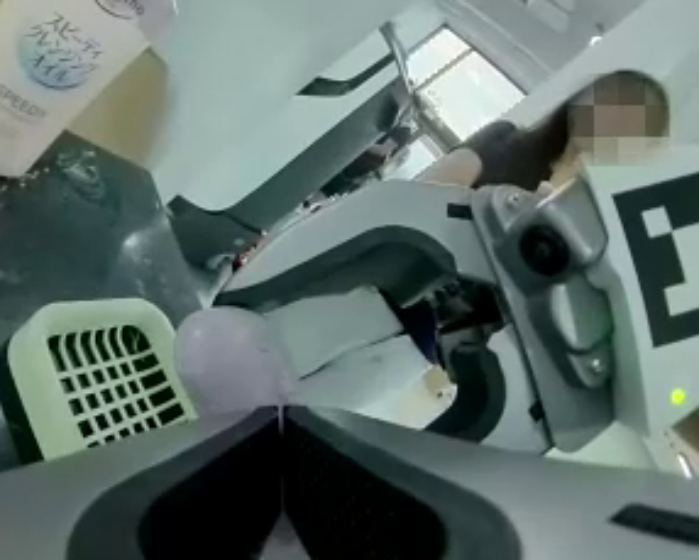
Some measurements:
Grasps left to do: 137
So which is further, the point at (306, 106) or the lotion bottle located at (47, 62)? Answer in a sentence.
Between the lotion bottle located at (47, 62) and the point at (306, 106), the one that lies farther from the camera is the point at (306, 106).
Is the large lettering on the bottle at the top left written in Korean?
No, it's in Japanese.
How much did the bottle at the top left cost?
The photo can't tell us that.
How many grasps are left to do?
There are 137 grasps left to do.
Report the depth difference of the dish located at (98, 380) with respect to the soap located at (228, 353). Use inches. Answer in a sentence.
The dish located at (98, 380) is more remote from the camera than the soap located at (228, 353) by 1.2 inches.
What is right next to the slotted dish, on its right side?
A smooth, rounded, pale pinkish-purple object is next to the slotted dish.
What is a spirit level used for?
It is used to check whether a surface is perfectly horizontal or vertical.
